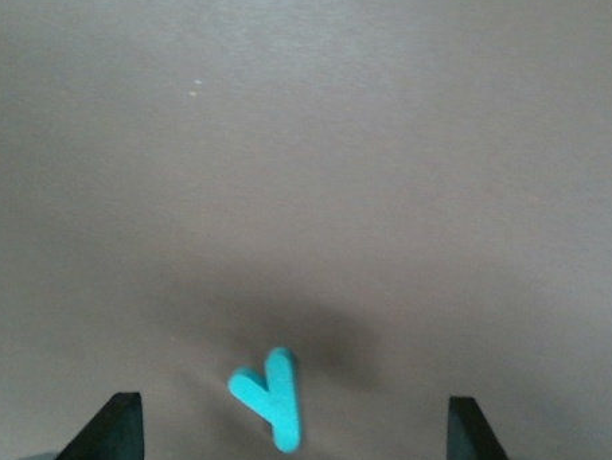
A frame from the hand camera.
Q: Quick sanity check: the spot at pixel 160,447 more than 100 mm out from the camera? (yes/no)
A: yes
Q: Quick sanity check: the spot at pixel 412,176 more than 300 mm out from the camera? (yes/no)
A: no
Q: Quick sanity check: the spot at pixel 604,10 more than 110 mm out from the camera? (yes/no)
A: yes
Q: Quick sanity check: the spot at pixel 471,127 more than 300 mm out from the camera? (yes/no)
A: no
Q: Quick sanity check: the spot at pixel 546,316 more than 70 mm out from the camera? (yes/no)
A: yes
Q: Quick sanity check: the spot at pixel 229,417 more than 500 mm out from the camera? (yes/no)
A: no
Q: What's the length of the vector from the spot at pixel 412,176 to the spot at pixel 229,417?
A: About 108 mm, straight-line.
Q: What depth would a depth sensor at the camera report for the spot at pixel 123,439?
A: Looks like 140 mm.
